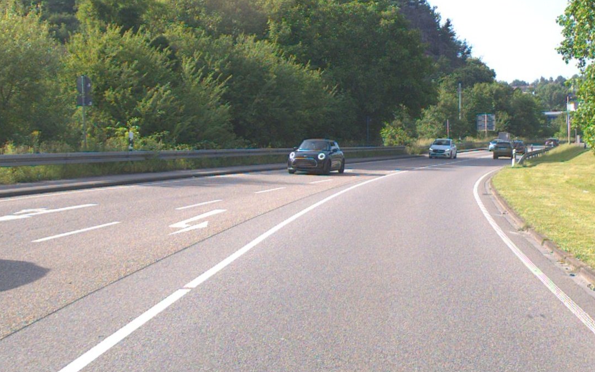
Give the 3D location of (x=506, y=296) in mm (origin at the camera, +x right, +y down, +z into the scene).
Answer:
(2061, 1042, 8714)

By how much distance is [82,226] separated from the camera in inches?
593

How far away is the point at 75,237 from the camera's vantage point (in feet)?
44.4

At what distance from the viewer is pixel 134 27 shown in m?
48.0

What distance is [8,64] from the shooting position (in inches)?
1168

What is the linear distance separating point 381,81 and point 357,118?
3951 millimetres

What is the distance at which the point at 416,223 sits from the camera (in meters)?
16.3

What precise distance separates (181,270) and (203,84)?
3385 cm

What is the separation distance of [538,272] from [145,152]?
76.3 feet

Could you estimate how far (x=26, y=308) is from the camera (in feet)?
26.8

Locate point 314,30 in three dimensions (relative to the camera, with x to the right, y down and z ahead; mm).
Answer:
(1164, -10620, 63683)

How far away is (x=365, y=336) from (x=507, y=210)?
525 inches

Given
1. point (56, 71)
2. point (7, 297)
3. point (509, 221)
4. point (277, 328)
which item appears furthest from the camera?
point (56, 71)

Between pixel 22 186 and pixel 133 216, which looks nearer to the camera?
pixel 133 216

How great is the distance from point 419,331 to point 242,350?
1489mm

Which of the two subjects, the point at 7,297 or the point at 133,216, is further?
the point at 133,216

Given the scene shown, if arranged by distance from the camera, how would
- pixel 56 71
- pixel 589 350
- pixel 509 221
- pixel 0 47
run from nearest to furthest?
pixel 589 350 → pixel 509 221 → pixel 0 47 → pixel 56 71

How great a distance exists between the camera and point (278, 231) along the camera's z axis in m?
14.6

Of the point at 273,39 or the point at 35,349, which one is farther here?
the point at 273,39

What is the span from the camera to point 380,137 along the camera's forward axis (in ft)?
227

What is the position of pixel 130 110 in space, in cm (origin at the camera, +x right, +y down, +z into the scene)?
(-675, -294, 3698)

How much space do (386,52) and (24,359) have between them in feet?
205

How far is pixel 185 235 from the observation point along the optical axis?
13989 mm
